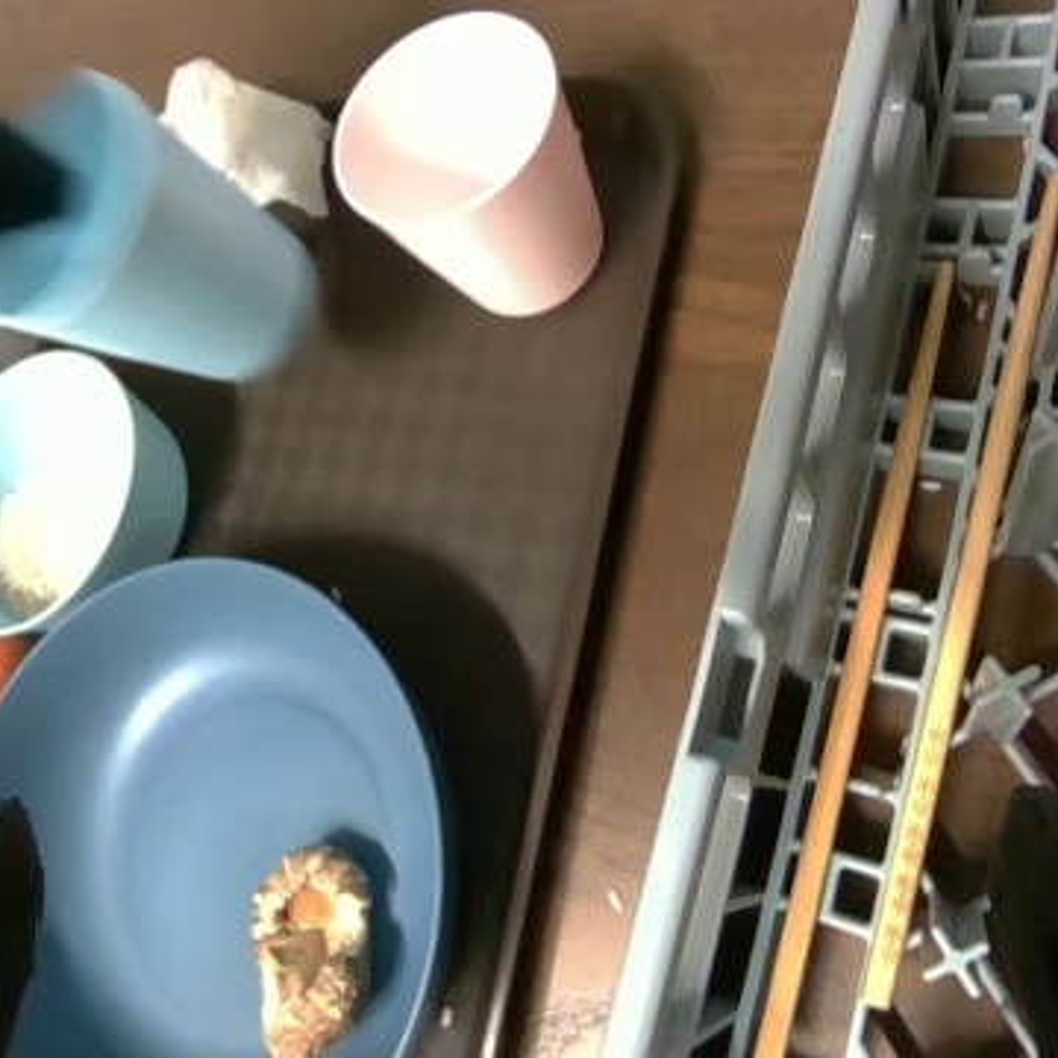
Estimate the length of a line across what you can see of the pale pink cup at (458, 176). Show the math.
Real span ~ 7.3 cm
Endpoints: (355, 211), (578, 136)
Span in pixels = sqrt((578 - 355)**2 + (211 - 136)**2) = 235 px
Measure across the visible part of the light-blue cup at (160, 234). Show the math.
Real span ~ 6.4 cm
Endpoints: (111, 352), (194, 154)
Span in pixels = sqrt((194 - 111)**2 + (352 - 154)**2) = 215 px
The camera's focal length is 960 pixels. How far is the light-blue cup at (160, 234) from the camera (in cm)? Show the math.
Distance = focal length * real span / span in pixels = 960 * 6.4 / 215 = 28.6 cm
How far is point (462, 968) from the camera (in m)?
0.304
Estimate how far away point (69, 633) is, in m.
0.345
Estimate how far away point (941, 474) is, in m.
0.276
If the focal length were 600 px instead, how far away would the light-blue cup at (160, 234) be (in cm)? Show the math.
Distance = focal length * real span / span in pixels = 600 * 6.4 / 215 = 17.9 cm
